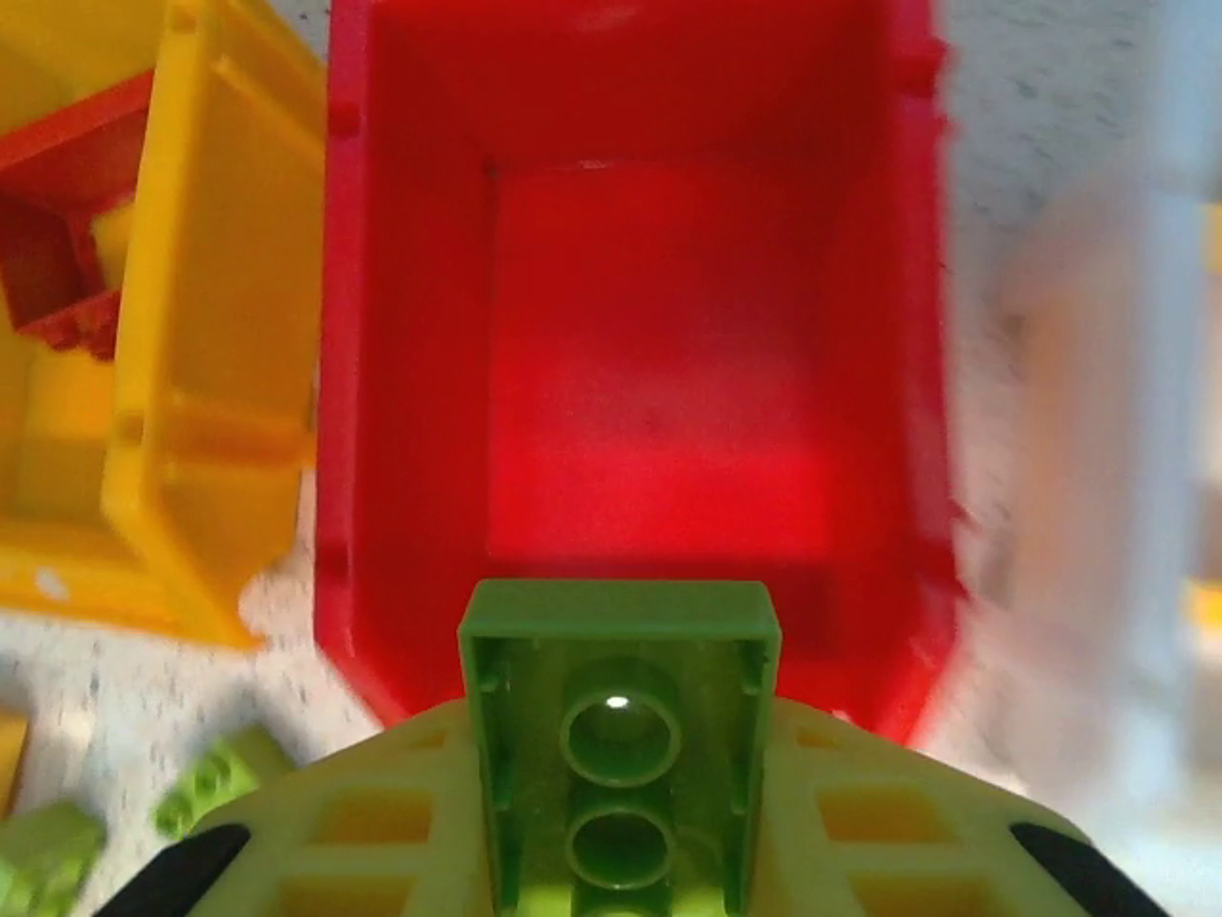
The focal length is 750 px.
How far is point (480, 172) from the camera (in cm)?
21.4
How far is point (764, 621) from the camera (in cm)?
7.0
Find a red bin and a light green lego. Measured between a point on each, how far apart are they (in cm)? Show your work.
Red bin: at (632, 344), depth ≈ 21.6 cm
Light green lego: at (621, 746), depth ≈ 7.4 cm
Offset in the image plane ≈ 6.3 cm
Depth offset = 21.6 - 7.4 = 14.2 cm
Straight-line distance = √(offset in the image plane² + depth offset²) = √(6.3² + 14.2²) = 15.5 cm
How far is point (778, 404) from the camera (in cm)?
21.0
